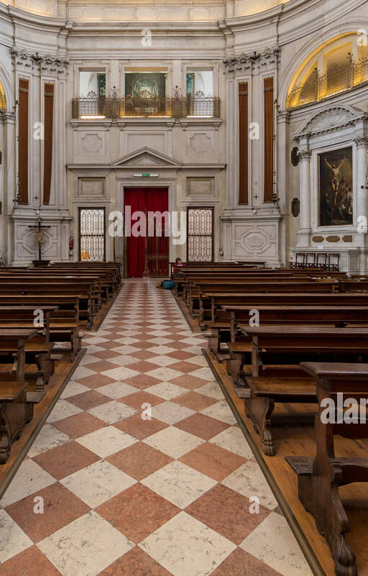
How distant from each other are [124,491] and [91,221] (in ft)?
48.2

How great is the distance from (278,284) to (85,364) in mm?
3043

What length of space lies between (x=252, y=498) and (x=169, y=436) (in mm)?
873

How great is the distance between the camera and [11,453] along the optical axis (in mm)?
2854

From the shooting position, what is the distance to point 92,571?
6.27 feet

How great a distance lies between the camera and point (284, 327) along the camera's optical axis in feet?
10.6

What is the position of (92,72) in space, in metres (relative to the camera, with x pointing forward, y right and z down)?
(16.91, -3.91, -9.15)

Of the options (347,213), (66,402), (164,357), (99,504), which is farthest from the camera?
(347,213)

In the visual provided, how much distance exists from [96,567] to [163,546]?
1.07 ft

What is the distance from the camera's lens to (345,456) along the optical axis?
298 cm

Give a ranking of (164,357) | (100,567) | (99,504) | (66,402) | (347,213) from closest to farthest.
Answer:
1. (100,567)
2. (99,504)
3. (66,402)
4. (164,357)
5. (347,213)

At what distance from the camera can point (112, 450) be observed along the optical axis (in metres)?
2.96

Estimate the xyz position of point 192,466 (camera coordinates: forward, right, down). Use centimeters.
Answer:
(281, 4, 113)

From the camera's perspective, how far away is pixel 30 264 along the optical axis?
14846 millimetres

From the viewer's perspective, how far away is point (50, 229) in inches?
599

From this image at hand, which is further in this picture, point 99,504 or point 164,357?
point 164,357

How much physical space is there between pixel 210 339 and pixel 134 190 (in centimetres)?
1208

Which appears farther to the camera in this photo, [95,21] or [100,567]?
[95,21]

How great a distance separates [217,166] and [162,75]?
14.4 ft

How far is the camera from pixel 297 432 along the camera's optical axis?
10.9 ft

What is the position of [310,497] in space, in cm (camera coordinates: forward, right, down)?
(232, 64, 107)

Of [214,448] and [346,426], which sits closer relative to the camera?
[346,426]

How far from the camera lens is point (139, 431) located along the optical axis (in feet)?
10.7
